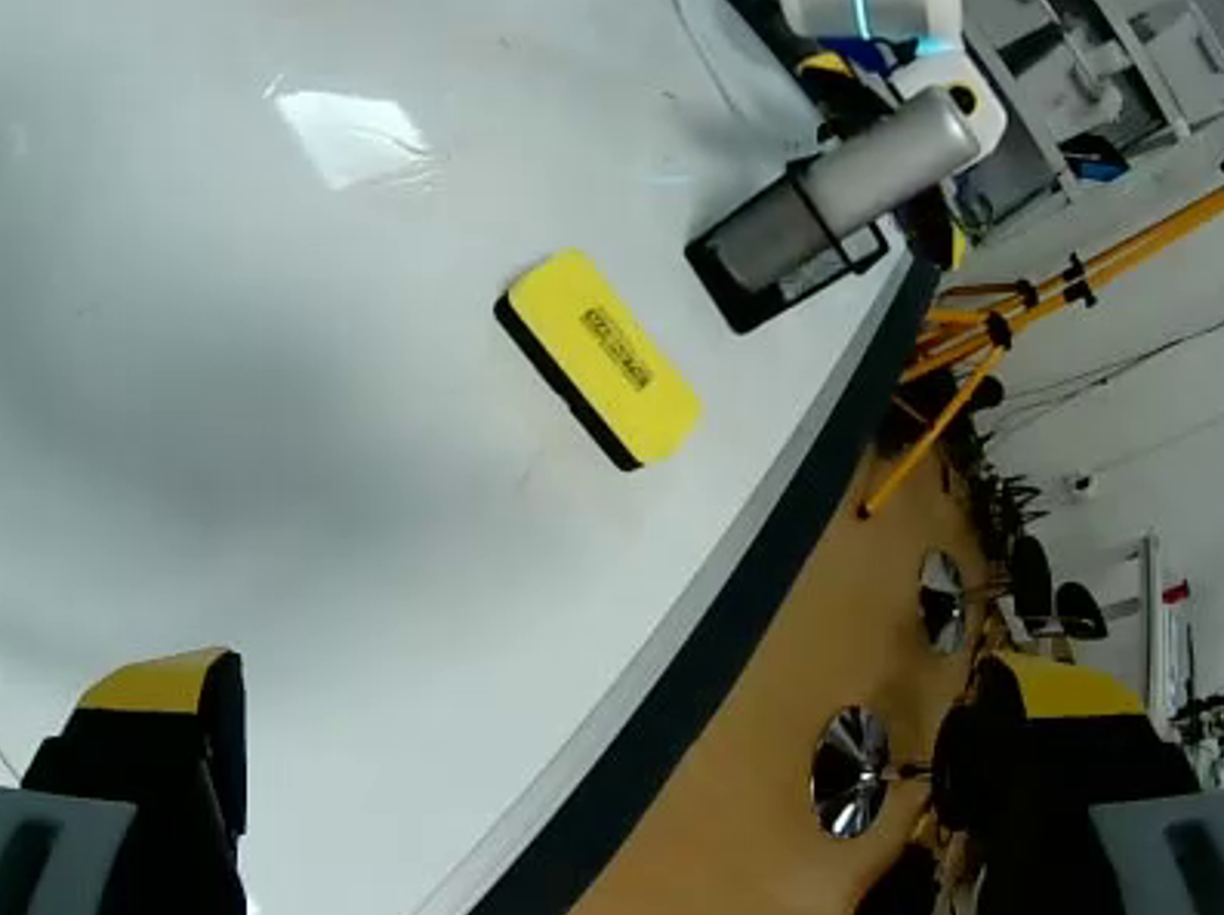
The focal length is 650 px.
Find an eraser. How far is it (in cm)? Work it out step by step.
Position in the image: (605, 358)
Edge pixels: (529, 268), (674, 452)
Size in pixels = sqrt((674 - 529)^2 + (452 - 268)^2) = 234 px
Actual size: about 11.3 cm
Depth = focal length * actual size / size in pixels = 650 * 11.3 / 234 = 31.4 cm
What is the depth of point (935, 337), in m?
1.904
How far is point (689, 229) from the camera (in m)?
0.439
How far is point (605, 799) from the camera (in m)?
0.245
